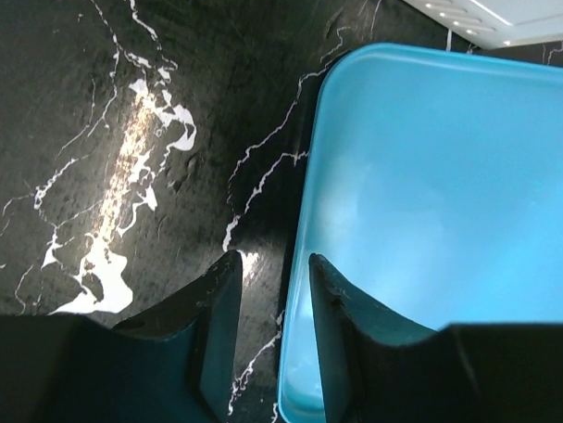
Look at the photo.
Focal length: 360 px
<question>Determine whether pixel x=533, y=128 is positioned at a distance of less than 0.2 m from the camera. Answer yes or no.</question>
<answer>yes</answer>
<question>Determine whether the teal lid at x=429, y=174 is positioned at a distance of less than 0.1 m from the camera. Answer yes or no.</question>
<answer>no</answer>
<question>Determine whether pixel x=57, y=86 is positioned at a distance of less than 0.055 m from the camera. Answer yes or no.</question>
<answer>no</answer>
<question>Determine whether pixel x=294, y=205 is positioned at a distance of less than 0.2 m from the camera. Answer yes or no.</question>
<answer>yes</answer>
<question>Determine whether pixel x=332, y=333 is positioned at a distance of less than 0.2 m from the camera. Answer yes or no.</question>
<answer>yes</answer>
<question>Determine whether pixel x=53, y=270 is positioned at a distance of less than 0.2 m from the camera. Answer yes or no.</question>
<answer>yes</answer>
